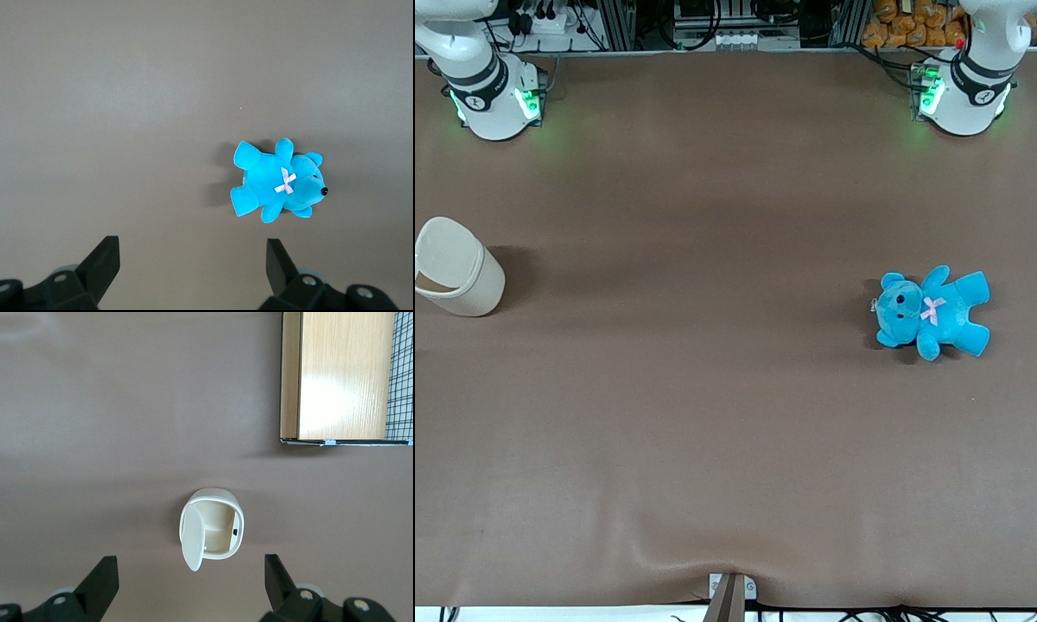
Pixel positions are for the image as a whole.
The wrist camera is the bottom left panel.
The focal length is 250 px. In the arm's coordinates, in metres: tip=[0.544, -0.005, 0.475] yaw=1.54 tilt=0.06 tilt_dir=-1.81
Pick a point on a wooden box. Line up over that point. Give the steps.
Wooden box: pixel (338, 377)
Spot straight below the gripper: (218, 466)
Error right in the image ≈ 0.229 m
Error up in the image ≈ 0.177 m
Image right, in the arm's axes = (cos(yaw), sin(yaw)) = (cos(1.54), sin(1.54)) = (0.031, 1.000)
Image up, in the arm's axes = (-sin(yaw), cos(yaw)) = (-1.000, 0.031)
Move = error right * image right + error up * image up = 0.229 * (0.031, 1.000) + 0.177 * (-1.000, 0.031) = (-0.170, 0.234) m
Target = tip + move = (0.544, -0.005) + (-0.170, 0.234) = (0.374, 0.229) m
Length of the move = sqrt((-0.170)^2 + 0.234^2) = 0.289 m
Lined up to begin with (within 0.02 m)? 0.289 >= 0.02, so no
